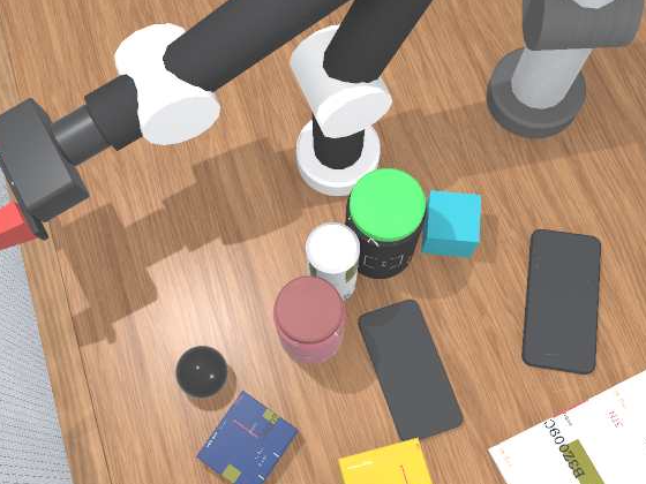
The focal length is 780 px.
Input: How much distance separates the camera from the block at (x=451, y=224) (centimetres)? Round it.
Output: It's roughly 85 cm from the lens.
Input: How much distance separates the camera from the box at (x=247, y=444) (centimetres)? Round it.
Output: It's roughly 80 cm from the lens.
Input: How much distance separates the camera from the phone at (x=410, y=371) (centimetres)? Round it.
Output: It's roughly 85 cm from the lens.
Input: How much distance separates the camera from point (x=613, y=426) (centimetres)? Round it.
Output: It's roughly 83 cm from the lens.
